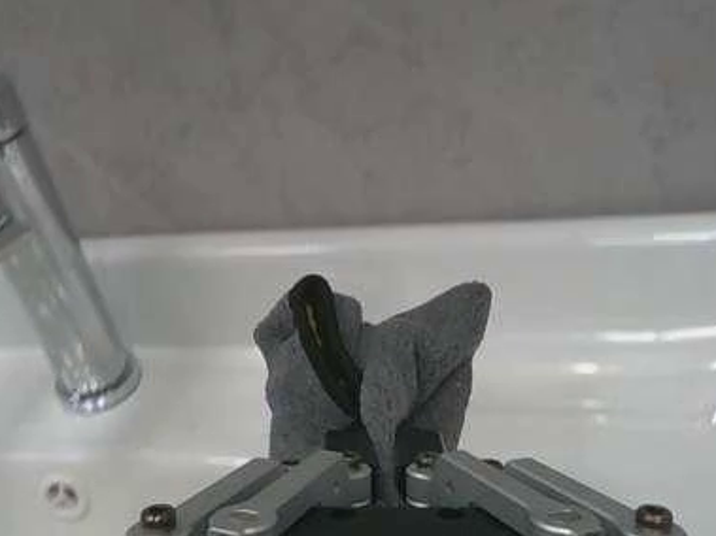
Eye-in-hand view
Between the tap at (x=2, y=238) and pixel (x=93, y=427), the one lying at greater depth is pixel (x=93, y=427).
Seen from the camera, pixel (x=633, y=138) lies at a depth of 37.3 centimeters.
Pixel (x=480, y=435) lies at roughly 36.4 centimeters from the camera.
Relative to the camera, pixel (x=458, y=214) sits at a depth of 40.9 centimeters.
Measured in 3D, the distance from the tap at (x=2, y=238) to pixel (x=93, y=427) is 12.1 centimeters.
